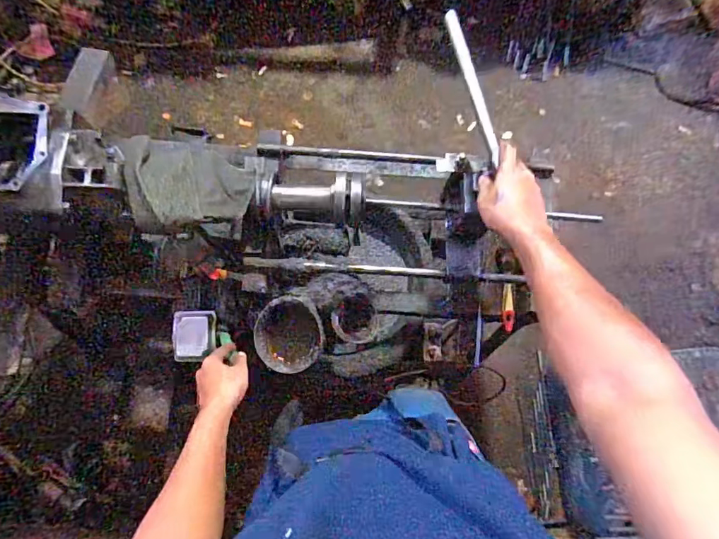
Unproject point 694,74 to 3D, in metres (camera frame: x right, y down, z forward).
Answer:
(1.146, -0.659, 1.648)

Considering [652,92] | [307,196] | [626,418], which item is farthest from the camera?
[652,92]

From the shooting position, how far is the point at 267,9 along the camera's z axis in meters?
1.584

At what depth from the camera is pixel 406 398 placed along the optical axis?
0.712m

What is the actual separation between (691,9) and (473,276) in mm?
1780

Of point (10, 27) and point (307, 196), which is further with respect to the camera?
point (10, 27)

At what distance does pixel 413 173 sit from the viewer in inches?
36.53

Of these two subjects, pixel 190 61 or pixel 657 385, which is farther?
pixel 190 61

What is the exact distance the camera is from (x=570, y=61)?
1695 millimetres

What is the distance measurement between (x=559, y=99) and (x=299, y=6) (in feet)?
3.088

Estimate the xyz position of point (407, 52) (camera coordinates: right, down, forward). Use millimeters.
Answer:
(159, -717, 1600)

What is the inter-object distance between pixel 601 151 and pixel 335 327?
1302 mm

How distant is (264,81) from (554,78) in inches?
40.26

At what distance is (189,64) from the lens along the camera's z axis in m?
1.589

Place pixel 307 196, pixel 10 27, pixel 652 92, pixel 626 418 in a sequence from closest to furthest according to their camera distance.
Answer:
1. pixel 626 418
2. pixel 307 196
3. pixel 10 27
4. pixel 652 92

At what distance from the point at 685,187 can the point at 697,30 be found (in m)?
0.532

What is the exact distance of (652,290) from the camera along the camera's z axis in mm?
1555

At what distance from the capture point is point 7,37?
1509 mm

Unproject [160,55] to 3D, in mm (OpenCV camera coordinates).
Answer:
(-665, -707, 1587)

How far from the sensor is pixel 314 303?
77.8 cm

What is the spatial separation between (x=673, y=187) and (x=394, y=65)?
1.044 metres

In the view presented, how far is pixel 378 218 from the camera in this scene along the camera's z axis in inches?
52.40

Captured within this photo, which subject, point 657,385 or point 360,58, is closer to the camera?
point 657,385
